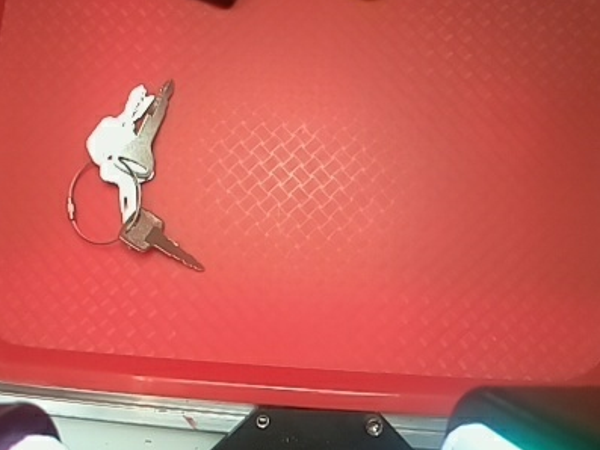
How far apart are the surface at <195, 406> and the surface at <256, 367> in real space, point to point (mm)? 44 mm
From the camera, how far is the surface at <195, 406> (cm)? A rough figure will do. 28 cm
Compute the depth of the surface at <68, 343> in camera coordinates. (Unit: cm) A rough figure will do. 27 cm
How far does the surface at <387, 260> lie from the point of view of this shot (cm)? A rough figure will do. 30 cm
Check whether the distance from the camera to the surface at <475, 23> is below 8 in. No
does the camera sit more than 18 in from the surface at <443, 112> No
